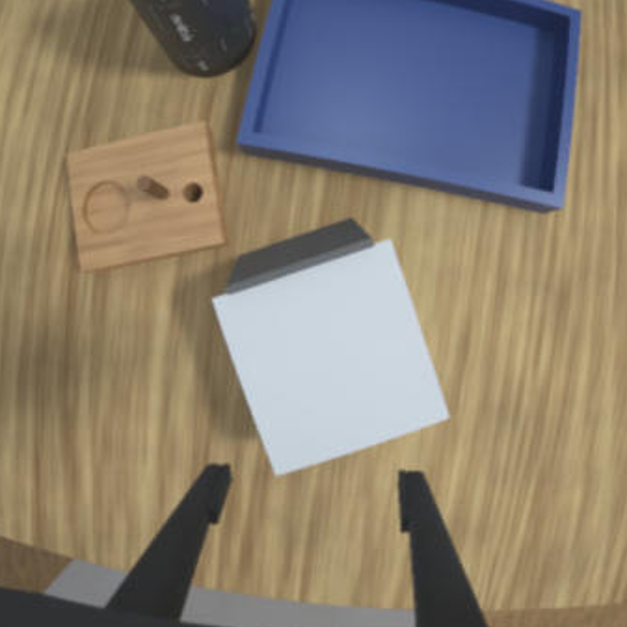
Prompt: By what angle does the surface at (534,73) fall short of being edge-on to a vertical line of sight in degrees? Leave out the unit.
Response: 90

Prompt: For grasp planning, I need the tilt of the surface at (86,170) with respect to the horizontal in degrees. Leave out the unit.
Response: 0

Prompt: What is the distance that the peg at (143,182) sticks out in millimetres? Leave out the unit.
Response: 39

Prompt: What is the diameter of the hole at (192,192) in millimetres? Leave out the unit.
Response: 13

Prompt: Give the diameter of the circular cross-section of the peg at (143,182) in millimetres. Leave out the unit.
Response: 8

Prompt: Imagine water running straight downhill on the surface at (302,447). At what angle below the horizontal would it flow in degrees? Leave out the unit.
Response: 0

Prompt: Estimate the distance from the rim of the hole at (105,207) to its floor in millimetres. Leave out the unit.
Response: 7

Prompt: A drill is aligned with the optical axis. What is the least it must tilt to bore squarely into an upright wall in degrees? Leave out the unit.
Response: 86

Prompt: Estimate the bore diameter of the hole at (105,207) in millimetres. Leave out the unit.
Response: 34

